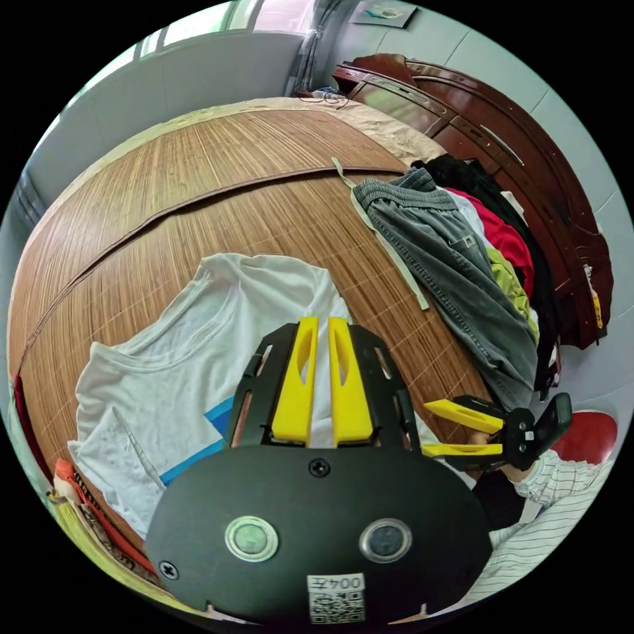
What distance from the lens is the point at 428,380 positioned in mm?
371

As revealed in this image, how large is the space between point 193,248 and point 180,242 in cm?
4.3

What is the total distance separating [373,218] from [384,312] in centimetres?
25.3

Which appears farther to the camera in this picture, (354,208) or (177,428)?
(354,208)

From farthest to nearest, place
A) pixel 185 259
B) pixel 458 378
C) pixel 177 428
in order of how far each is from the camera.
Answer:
pixel 458 378
pixel 185 259
pixel 177 428

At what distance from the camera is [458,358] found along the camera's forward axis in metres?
0.405

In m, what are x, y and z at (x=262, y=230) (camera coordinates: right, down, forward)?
(-0.125, -0.208, 0.377)

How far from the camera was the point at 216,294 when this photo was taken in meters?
0.310

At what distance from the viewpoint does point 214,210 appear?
364mm

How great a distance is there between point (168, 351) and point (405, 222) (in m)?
0.567

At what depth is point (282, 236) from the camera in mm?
384

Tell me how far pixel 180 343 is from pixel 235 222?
0.287m

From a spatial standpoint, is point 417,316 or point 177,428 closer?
point 177,428

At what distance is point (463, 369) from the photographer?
0.400m

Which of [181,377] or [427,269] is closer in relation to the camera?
[181,377]

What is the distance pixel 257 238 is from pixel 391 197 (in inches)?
14.02

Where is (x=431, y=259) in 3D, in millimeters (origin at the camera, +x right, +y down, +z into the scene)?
(264, -152, 377)

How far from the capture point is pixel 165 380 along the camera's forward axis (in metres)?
0.256

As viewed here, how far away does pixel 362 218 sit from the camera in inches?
17.90

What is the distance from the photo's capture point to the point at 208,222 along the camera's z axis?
13.90 inches

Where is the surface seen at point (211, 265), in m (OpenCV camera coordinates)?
(-0.198, -0.109, 0.302)

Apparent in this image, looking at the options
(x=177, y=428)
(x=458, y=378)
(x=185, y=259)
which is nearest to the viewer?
(x=177, y=428)

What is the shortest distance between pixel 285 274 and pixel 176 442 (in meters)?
0.376
